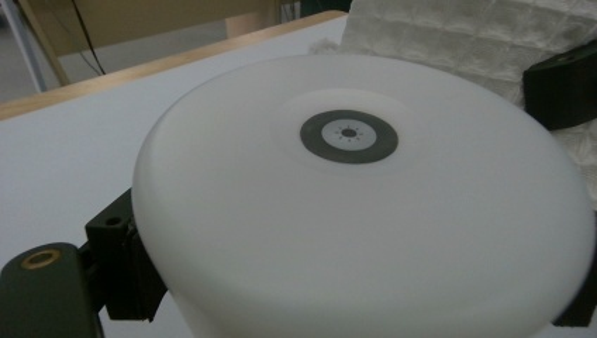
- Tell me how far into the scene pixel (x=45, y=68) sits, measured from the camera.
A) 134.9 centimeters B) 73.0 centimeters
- A
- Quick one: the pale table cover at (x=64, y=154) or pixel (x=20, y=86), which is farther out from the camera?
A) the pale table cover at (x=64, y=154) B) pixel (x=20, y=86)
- B
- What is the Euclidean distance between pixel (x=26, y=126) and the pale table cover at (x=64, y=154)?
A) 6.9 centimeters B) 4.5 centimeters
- A
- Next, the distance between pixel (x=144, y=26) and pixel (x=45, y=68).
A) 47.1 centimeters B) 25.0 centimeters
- A
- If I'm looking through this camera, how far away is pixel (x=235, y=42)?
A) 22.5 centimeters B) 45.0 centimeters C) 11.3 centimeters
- B
